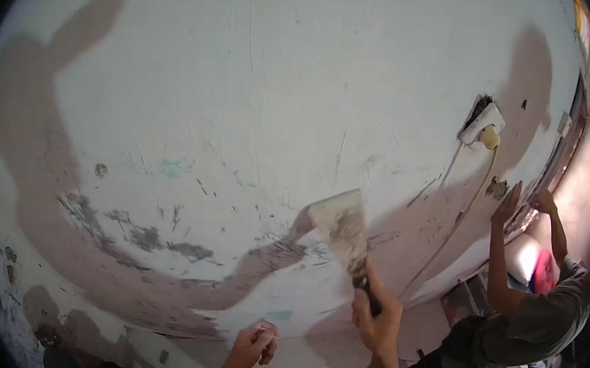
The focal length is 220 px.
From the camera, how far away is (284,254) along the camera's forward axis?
378mm

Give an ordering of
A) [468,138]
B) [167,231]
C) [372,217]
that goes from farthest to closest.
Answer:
[372,217], [167,231], [468,138]

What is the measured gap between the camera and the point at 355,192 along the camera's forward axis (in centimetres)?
29.0

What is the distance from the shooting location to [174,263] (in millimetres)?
370

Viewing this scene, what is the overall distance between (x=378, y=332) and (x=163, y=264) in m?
0.413

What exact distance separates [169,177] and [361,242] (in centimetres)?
26.2

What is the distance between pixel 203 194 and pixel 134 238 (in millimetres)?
193

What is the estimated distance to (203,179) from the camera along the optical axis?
24.4 cm

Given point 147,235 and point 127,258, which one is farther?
point 127,258

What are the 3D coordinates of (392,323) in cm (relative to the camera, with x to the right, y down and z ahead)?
(13.5, 19.7, 23.8)

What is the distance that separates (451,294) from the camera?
1.247 metres

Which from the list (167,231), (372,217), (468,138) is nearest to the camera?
(468,138)

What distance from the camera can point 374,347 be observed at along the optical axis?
24.2 cm

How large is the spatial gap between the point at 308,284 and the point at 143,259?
38.5 cm

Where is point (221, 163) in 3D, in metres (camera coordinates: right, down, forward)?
(-0.082, -0.023, 0.234)

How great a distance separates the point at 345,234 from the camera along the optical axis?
0.288 meters

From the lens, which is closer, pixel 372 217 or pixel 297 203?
pixel 297 203

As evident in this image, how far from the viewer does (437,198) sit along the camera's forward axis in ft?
1.142

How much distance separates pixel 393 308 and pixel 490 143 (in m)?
0.278

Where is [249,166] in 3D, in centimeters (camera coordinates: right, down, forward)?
(-5.1, -2.0, 24.2)

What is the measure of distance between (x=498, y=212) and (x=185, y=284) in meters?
0.886

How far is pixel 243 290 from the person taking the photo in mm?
486
